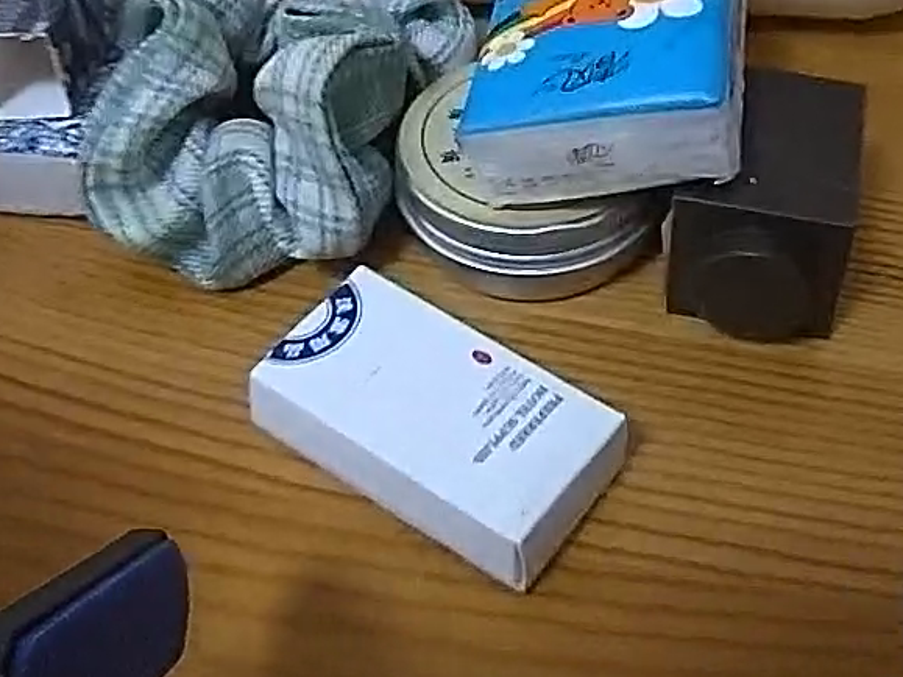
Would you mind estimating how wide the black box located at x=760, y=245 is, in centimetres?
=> Around 3.2 centimetres, I'd say.
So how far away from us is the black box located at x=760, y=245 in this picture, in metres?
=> 0.204 metres.
